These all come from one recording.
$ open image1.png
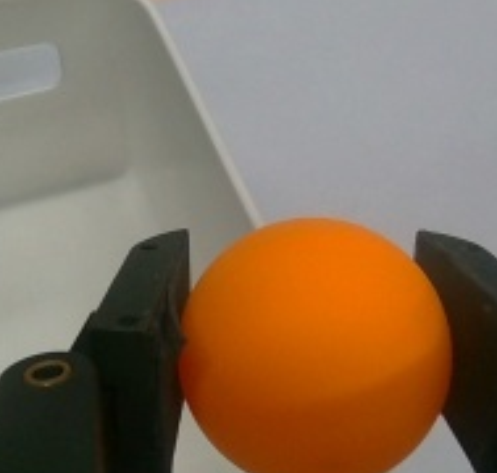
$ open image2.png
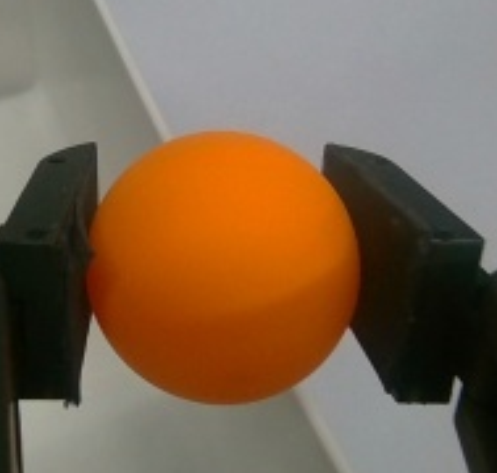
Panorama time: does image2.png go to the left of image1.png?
no
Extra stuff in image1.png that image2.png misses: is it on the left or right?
left
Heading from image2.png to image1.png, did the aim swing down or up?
up
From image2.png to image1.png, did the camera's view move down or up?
up
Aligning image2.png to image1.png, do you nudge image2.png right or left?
right
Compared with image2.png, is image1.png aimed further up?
yes
